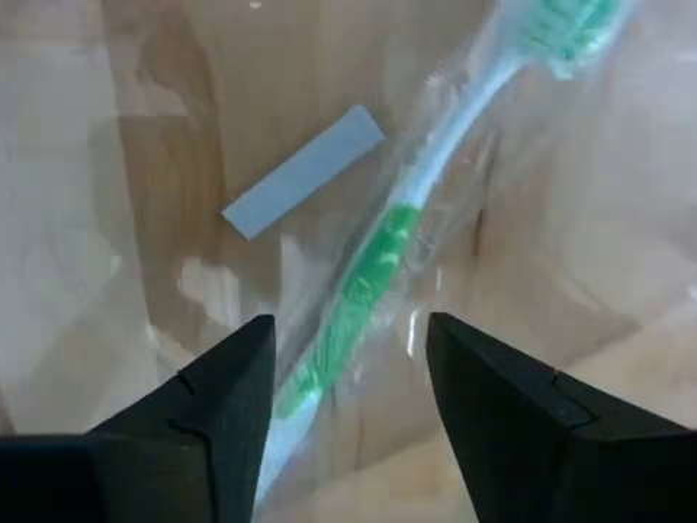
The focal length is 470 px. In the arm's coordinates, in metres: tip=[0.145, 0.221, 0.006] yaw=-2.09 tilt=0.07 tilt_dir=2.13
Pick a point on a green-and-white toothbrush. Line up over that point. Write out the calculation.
Green-and-white toothbrush: pixel (414, 218)
Spot straight below the gripper: (360, 314)
Error right in the image: about 0.013 m
Error up in the image: about 0.024 m
Image right, in the arm's axes = (cos(yaw), sin(yaw)) = (cos(-2.09), sin(-2.09)) = (-0.496, -0.868)
Image up, in the arm's axes = (-sin(yaw), cos(yaw)) = (0.868, -0.496)
Move = error right * image right + error up * image up = 0.013 * (-0.496, -0.868) + 0.024 * (0.868, -0.496) = (0.014, -0.023) m
Target = tip + move = (0.145, 0.221) + (0.014, -0.023) = (0.159, 0.198) m
Distance to move = sqrt(0.014^2 + (-0.023)^2) = 0.027 m
Lined up before moving (within 0.02 m)? 0.027 >= 0.02, so no
